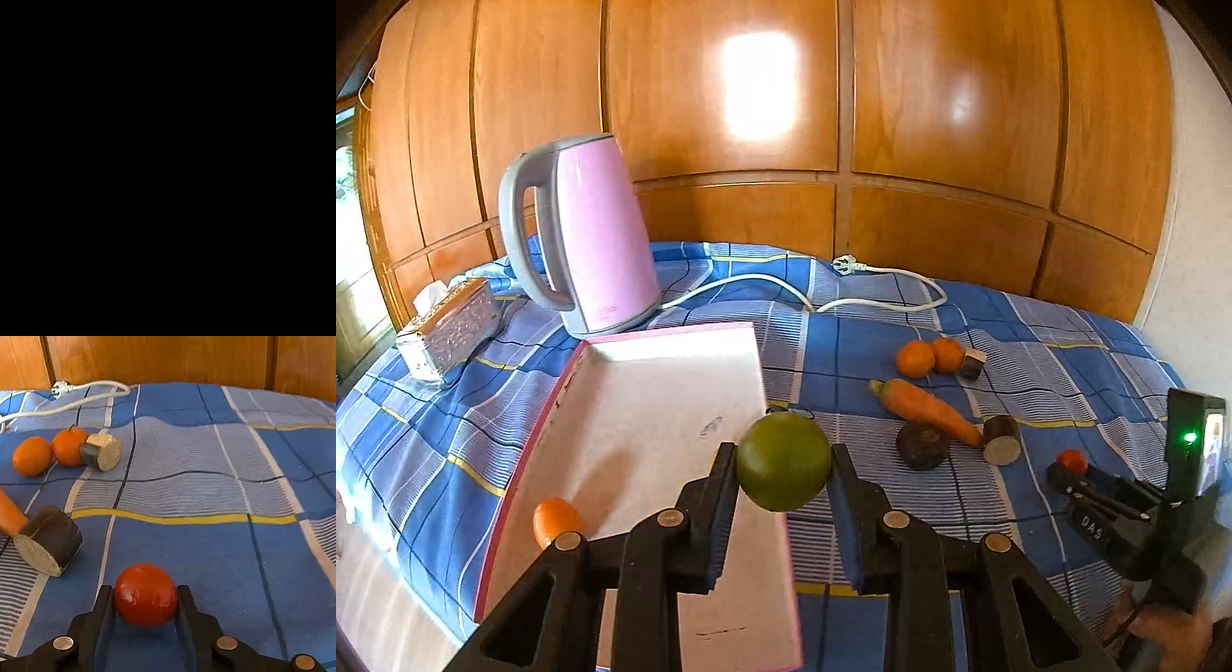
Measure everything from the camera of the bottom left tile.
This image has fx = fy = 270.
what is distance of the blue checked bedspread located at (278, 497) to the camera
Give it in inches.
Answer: 7.2 inches
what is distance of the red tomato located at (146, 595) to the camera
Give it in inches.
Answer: 4.1 inches
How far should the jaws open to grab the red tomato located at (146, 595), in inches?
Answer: 1.0 inches
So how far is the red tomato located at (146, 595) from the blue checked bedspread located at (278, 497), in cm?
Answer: 13.7 centimetres
